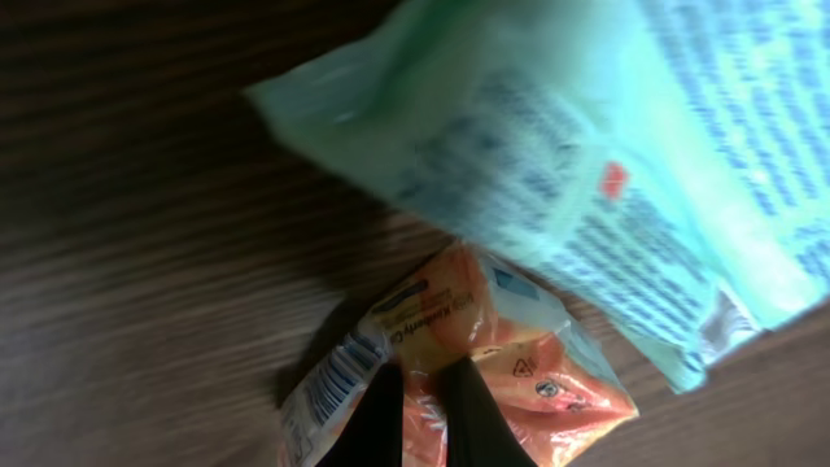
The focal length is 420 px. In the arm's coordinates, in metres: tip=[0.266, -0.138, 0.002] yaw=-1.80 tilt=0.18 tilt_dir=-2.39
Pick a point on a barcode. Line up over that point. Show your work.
Barcode: at (346, 365)
Going straight down, the gripper lands at: (412, 383)
Gap right in the image ~ -0.014 m
Gap up in the image ~ 0.002 m
Image right, in the arm's axes = (cos(yaw), sin(yaw)) = (cos(-1.80), sin(-1.80)) = (-0.227, -0.974)
Image up, in the arm's axes = (-sin(yaw), cos(yaw)) = (0.974, -0.227)
Move = gap right * image right + gap up * image up = -0.014 * (-0.227, -0.974) + 0.002 * (0.974, -0.227) = (0.005, 0.013) m
Goal = tip + move = (0.266, -0.138) + (0.005, 0.013) = (0.271, -0.125) m
Length of the move = sqrt(0.005**2 + 0.013**2) = 0.014 m
Already lined up (within 0.02 m)? 0.014 < 0.02, so yes
